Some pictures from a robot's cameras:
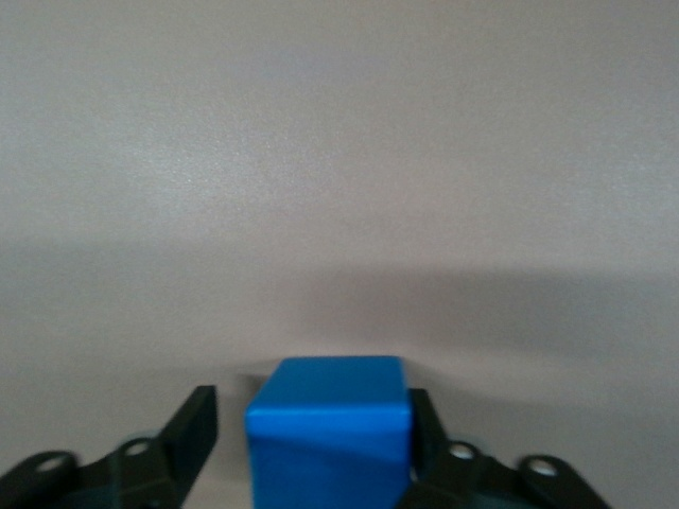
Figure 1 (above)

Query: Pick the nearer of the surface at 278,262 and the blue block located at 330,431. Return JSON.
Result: {"result": "blue block located at 330,431"}
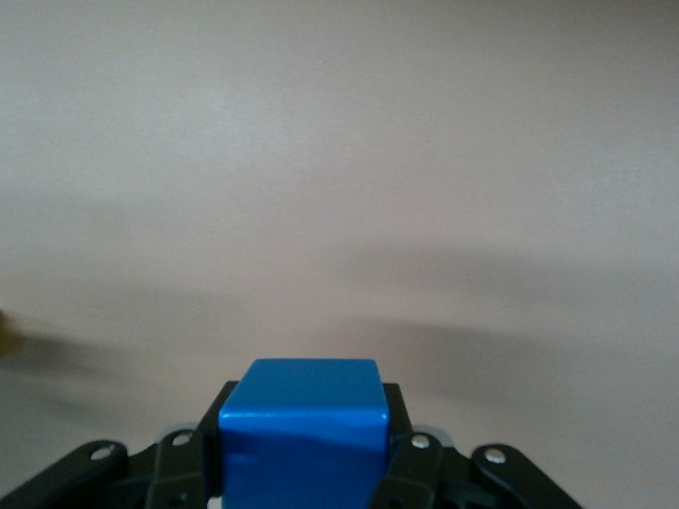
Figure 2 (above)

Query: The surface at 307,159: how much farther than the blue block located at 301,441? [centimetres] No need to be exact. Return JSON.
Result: {"result_cm": 19}
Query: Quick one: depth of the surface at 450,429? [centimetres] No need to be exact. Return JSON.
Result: {"result_cm": 33}
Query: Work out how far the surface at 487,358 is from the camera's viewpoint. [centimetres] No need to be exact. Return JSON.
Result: {"result_cm": 32}
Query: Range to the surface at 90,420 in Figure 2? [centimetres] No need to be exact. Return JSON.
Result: {"result_cm": 36}
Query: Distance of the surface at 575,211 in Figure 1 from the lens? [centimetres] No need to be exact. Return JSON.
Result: {"result_cm": 16}
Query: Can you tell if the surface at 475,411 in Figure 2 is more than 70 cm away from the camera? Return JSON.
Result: {"result": false}
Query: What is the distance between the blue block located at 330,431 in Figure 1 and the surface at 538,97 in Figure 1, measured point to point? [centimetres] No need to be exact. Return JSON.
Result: {"result_cm": 14}
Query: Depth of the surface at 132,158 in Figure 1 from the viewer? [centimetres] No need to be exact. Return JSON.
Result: {"result_cm": 17}
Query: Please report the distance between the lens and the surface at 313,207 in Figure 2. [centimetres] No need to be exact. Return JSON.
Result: {"result_cm": 31}
